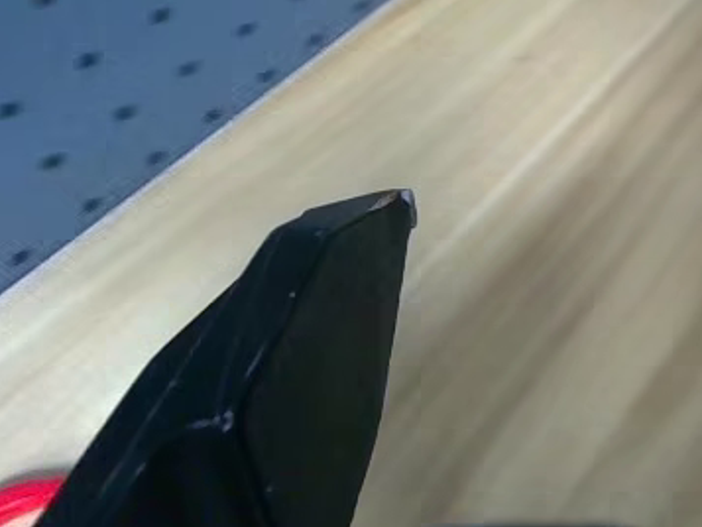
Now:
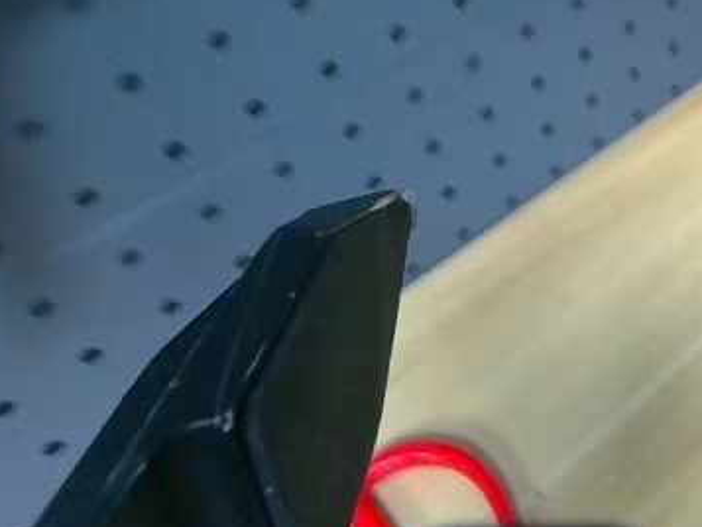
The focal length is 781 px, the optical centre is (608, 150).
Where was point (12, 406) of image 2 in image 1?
out of view
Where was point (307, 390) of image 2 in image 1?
on the gripper
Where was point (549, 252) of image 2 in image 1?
[201, 222]
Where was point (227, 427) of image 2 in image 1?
on the gripper
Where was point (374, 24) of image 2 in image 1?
out of view
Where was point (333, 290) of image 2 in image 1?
on the gripper
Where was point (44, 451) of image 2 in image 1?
out of view
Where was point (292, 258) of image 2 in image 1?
on the gripper
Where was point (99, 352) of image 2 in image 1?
out of view
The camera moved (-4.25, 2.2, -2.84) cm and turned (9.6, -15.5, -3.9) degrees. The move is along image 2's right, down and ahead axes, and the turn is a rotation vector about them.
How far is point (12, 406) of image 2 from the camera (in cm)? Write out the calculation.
Match in image 1: out of view, so can't triangulate
Depth ≈ 21.7 cm
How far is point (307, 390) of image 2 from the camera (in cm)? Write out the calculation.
Match in image 1: it moves with the camera, so can't triangulate
Depth ≈ 7.2 cm
